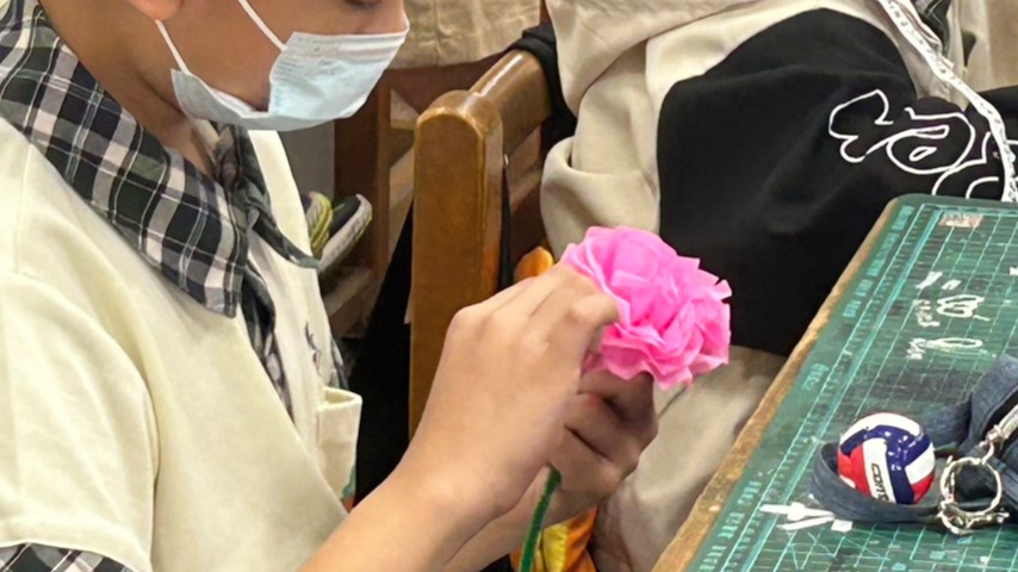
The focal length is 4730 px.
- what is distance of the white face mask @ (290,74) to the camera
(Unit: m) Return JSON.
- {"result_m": 2.04}
